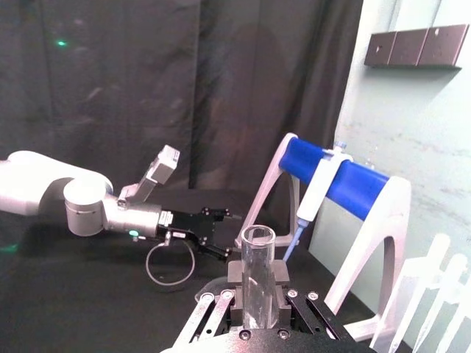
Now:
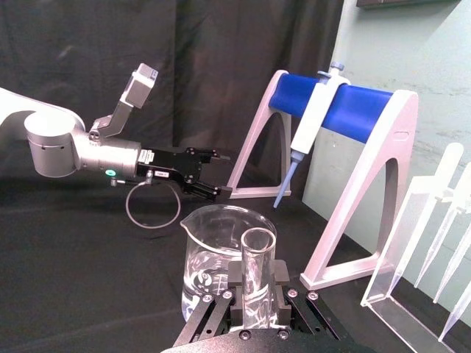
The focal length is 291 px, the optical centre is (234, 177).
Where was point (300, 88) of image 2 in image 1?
[307, 156]
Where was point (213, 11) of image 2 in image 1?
[230, 68]
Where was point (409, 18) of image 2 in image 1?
[413, 79]
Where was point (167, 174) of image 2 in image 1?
[184, 235]
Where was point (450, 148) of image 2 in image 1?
[438, 237]
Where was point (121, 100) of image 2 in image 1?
[147, 177]
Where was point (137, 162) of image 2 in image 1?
[158, 224]
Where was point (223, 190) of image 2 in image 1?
[234, 251]
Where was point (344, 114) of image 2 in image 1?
[346, 188]
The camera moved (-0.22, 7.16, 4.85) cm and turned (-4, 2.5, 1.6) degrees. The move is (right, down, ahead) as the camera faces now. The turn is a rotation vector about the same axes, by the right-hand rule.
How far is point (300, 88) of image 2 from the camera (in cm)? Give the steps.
Same point in image 1: (307, 156)
Lens distortion: small
With the camera's turn undone = (307, 156) rotated by (4, -2.5, -1.6) degrees = (293, 134)
Shift in y = 134 - 88 = 46 px
Pixels from centre = 134 - 177 = -43 px
Depth = (focal length · move down - pixels from centre · move ahead) / shift = (291 · 7.16 - (-43) · 4.85) / 46 = (2083.56 - (-208.55)) / 46 = 2292.11 / 46 = 49.8 cm
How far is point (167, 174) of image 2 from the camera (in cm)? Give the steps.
Same point in image 1: (184, 235)
Lens distortion: small
With the camera's turn undone = (184, 235) rotated by (4, -2.5, -1.6) degrees = (173, 216)
Shift in y = 216 - 174 = 42 px
Pixels from centre = 216 - 177 = 39 px
Depth = (focal length · move down - pixels from centre · move ahead) / shift = (291 · 7.16 - 39 · 4.85) / 42 = (2083.56 - 189.15) / 42 = 1894.41 / 42 = 45.1 cm
